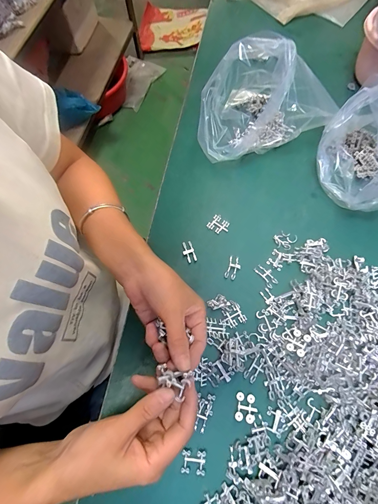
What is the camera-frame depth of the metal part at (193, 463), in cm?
28.6
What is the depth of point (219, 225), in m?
0.393
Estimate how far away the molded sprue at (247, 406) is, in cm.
30.2
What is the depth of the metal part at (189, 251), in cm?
37.9
